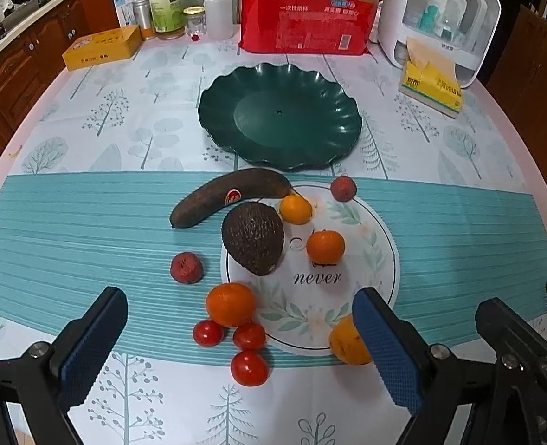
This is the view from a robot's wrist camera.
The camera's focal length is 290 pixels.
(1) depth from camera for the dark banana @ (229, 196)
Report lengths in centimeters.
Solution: 31.2 centimeters
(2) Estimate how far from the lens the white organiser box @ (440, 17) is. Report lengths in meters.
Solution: 0.448 meters
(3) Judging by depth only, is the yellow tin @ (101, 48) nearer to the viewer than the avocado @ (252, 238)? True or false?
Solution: False
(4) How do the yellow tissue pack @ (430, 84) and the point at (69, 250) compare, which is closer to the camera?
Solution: The point at (69, 250)
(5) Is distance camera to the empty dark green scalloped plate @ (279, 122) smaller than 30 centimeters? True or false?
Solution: False
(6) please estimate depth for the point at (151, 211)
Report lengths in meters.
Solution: 0.321 meters
